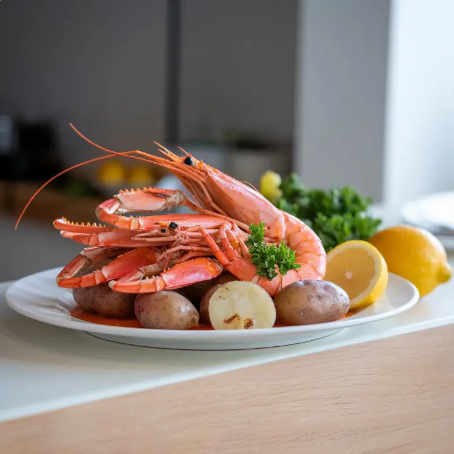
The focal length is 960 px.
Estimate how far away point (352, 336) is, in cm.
67.1
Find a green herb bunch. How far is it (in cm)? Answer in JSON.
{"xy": [328, 211], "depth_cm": 93.1}
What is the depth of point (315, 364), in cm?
63.8
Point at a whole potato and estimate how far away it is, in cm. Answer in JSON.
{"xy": [311, 302], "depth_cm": 64.1}
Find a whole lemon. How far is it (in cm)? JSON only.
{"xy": [414, 256], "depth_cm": 80.0}
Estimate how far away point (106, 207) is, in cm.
67.7
